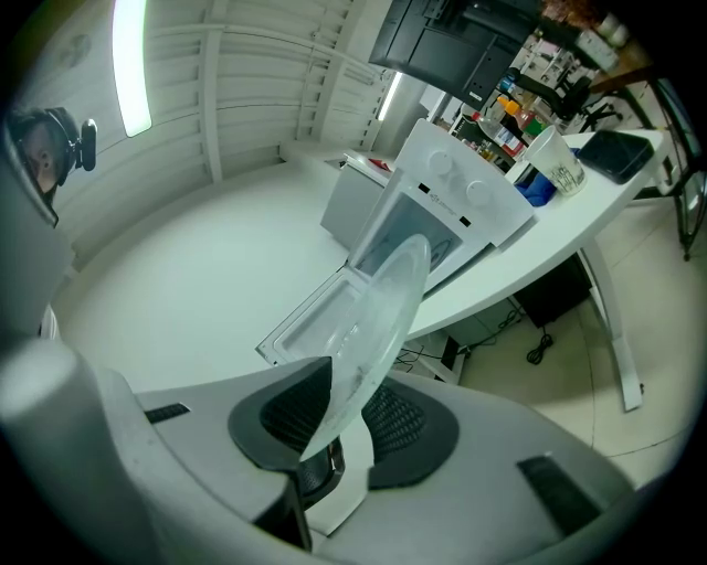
### I'm wondering how far the microwave seen at (442, 210) is from the surface at (282, 198).
Straight line: 1522 mm.

### Is the surface at (392, 148) in front of the microwave seen at (442, 210), as seen from the camera? Reply YES or NO.
NO

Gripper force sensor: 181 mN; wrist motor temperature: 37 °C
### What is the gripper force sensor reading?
181 mN

### What's the distance from my viewpoint to the surface at (348, 287)?
Looks like 518 mm.

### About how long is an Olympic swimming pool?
50 metres

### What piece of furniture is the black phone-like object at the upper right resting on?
Table

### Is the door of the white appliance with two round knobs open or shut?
The door is open.

### Based on this photo, what's the distance between the surface at (392, 148) and the surface at (450, 311)?
They're about 3372 mm apart.

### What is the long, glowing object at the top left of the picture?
It is a ceiling light.

